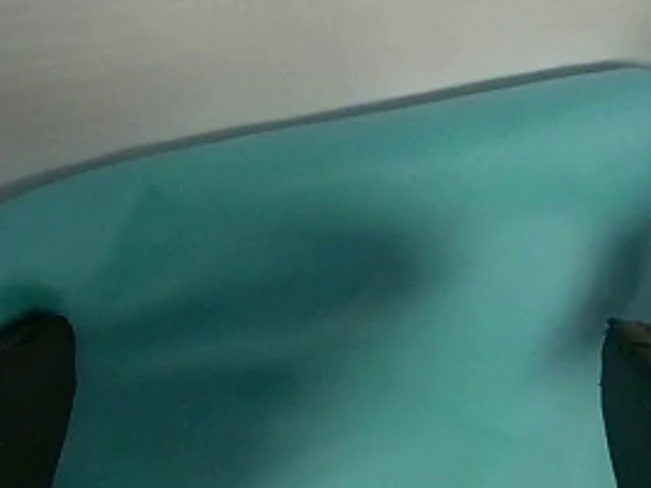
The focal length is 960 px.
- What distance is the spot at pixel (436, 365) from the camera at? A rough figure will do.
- 20 centimeters
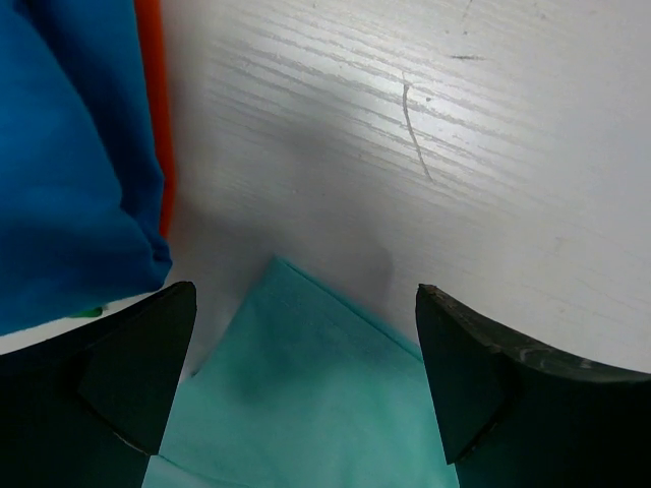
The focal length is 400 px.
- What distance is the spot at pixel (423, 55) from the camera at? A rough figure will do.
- 15 centimeters
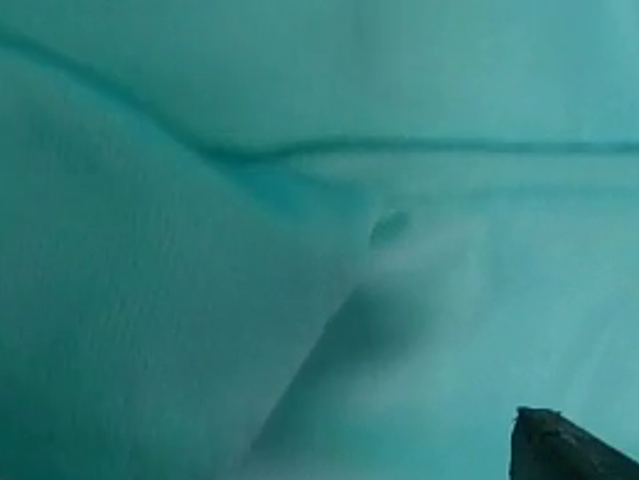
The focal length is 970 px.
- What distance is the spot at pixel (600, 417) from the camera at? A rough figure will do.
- 24 centimeters
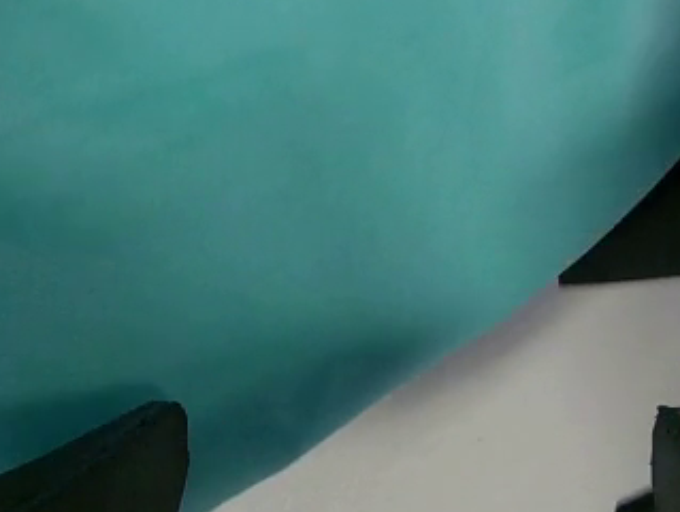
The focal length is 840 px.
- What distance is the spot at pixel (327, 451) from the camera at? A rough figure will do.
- 24 centimeters
